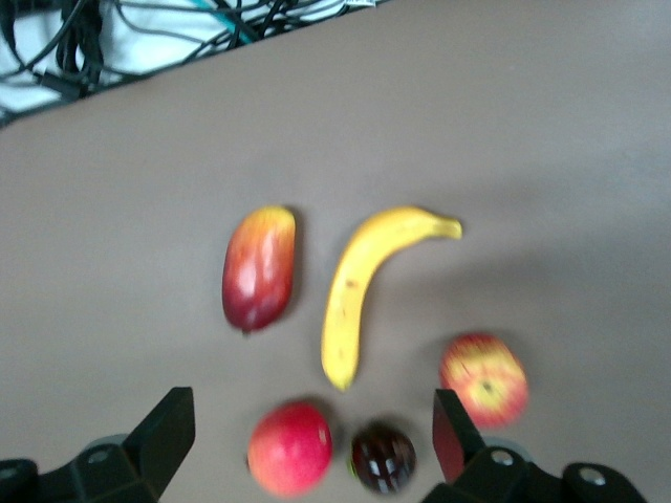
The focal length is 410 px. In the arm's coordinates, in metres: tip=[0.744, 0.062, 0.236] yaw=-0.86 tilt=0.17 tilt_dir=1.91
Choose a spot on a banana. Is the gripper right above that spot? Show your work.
Banana: at (362, 294)
Going straight down, the gripper lands at: (367, 312)
Gap right in the image ≈ -0.001 m
Gap up in the image ≈ 0.021 m
Image right, in the arm's axes = (cos(yaw), sin(yaw)) = (cos(-0.86), sin(-0.86)) = (0.652, -0.758)
Image up, in the arm's axes = (-sin(yaw), cos(yaw)) = (0.758, 0.652)
Move = gap right * image right + gap up * image up = -0.001 * (0.652, -0.758) + 0.021 * (0.758, 0.652) = (0.015, 0.014) m
Goal = tip + move = (0.744, 0.062) + (0.015, 0.014) = (0.759, 0.076) m
Length of the move = sqrt(0.015^2 + 0.014^2) = 0.021 m
Lined up (within 0.02 m)? 0.021 >= 0.02, so no
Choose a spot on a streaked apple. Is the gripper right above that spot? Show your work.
Streaked apple: at (484, 380)
Going straight down, the gripper lands at: (367, 312)
Gap right in the image ≈ 0.100 m
Gap up in the image ≈ -0.045 m
Image right, in the arm's axes = (cos(yaw), sin(yaw)) = (cos(-0.86), sin(-0.86)) = (0.652, -0.758)
Image up, in the arm's axes = (-sin(yaw), cos(yaw)) = (0.758, 0.652)
Move = gap right * image right + gap up * image up = 0.100 * (0.652, -0.758) + (-0.045) * (0.758, 0.652) = (0.031, -0.105) m
Goal = tip + move = (0.744, 0.062) + (0.031, -0.105) = (0.775, -0.043) m
Length of the move = sqrt(0.031^2 + (-0.105)^2) = 0.109 m
Lined up (within 0.02 m)? 0.109 >= 0.02, so no
